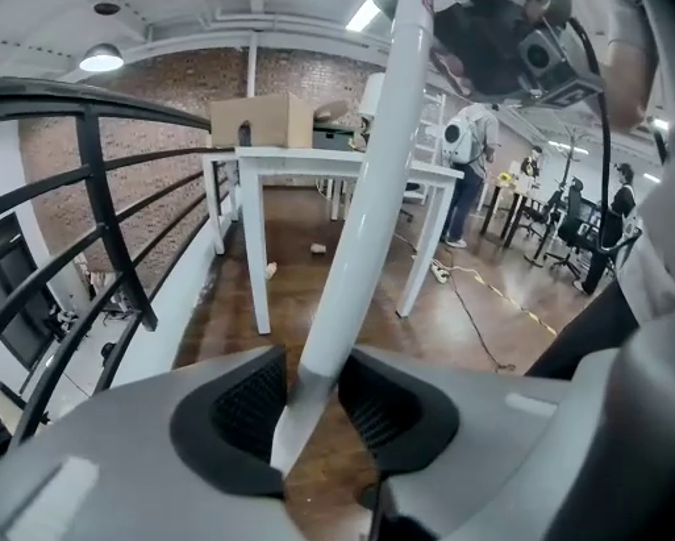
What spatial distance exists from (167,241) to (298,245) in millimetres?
3261

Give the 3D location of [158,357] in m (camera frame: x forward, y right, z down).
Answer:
(0.552, -0.662, 0.354)

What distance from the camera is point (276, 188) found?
322.8 centimetres

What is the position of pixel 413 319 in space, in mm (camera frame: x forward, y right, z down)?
(1090, 427, 273)

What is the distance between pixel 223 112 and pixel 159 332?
85.6 centimetres

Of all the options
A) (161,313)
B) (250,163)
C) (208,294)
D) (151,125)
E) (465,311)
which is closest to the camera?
(250,163)

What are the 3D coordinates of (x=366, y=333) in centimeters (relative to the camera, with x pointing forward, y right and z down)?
(96.4, 14.4, 30.9)

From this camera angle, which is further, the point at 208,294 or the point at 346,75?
the point at 346,75

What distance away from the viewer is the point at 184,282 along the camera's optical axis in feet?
2.83

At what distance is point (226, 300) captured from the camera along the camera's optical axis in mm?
979

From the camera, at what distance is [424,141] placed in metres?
3.23

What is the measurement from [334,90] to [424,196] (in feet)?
8.24

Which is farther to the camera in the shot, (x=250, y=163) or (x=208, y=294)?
(x=208, y=294)

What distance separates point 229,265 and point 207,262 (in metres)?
0.15

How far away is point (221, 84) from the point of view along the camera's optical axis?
1925 mm

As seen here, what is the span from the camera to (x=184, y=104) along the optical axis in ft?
6.15

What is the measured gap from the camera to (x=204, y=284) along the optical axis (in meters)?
1.04

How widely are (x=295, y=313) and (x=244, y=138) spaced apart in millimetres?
814

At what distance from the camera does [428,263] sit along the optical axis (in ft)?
3.01

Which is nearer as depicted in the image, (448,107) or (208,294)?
(208,294)

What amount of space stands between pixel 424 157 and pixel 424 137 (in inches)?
14.82

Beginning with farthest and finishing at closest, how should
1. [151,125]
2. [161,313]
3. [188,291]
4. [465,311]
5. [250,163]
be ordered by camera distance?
[151,125], [465,311], [188,291], [161,313], [250,163]

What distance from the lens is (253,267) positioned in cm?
64.3
